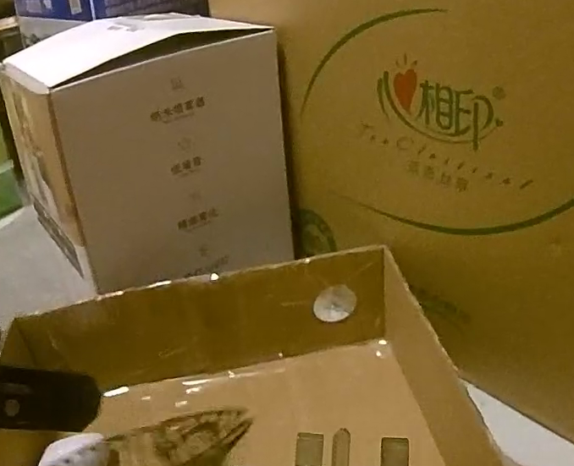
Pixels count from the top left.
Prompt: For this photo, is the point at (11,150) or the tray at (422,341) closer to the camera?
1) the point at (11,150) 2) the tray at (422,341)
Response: 2)

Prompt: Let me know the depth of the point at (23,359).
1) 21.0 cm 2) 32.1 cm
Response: 2)

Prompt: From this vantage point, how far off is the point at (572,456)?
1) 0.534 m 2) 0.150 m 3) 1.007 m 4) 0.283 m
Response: 4)

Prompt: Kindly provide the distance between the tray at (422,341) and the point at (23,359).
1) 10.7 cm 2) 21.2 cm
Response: 2)

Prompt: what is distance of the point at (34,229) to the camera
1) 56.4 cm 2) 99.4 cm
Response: 1)

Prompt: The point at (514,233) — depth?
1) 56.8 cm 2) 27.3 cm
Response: 2)

